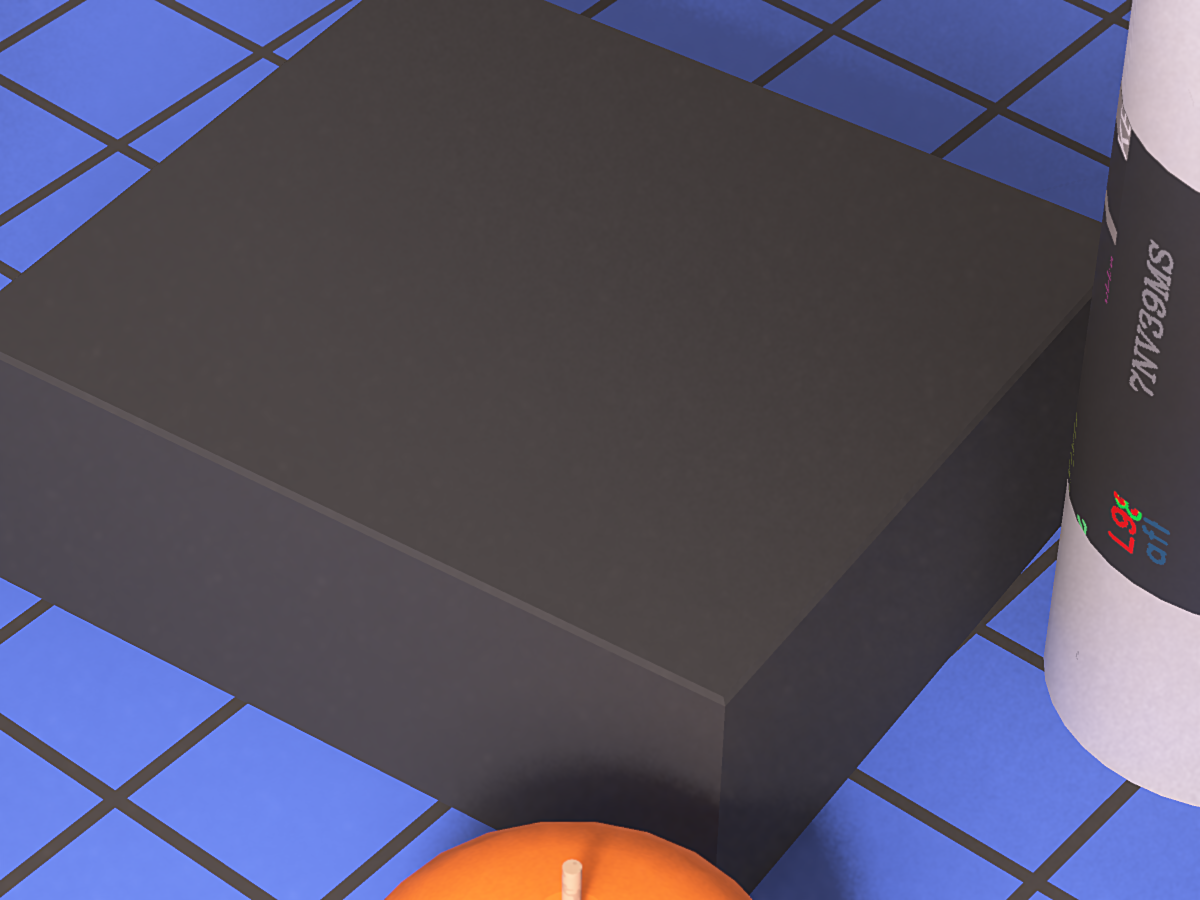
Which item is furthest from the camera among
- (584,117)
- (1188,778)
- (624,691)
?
(584,117)

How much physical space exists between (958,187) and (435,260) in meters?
0.088

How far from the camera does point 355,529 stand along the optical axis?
1.829 ft

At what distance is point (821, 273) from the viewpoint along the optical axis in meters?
0.603

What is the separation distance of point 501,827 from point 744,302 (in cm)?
9.2

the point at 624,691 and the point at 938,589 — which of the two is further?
the point at 938,589

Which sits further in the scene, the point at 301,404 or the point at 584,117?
the point at 584,117

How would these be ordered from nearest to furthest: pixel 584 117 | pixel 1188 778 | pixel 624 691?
pixel 624 691, pixel 1188 778, pixel 584 117

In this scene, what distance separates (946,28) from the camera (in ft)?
2.437

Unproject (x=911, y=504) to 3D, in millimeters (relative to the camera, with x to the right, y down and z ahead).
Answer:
(47, 8, 566)

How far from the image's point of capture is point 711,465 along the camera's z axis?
0.568 metres

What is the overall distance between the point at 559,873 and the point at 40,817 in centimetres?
12.2

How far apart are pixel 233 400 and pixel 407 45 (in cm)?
9.6

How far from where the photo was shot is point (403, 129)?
63.0cm

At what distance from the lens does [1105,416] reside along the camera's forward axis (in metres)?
0.558

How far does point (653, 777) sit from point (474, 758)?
0.035 metres

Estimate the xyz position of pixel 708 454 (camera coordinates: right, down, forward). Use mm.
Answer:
(16, 1, 570)

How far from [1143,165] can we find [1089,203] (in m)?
0.177

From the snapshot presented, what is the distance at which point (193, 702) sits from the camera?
60.1 cm

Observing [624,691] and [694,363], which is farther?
[694,363]

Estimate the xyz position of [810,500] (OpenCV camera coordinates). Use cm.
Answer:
(3.2, 0.8, 56.3)

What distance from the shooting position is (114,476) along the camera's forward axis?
58.5 cm

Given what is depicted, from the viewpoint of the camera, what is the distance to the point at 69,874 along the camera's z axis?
0.573 metres
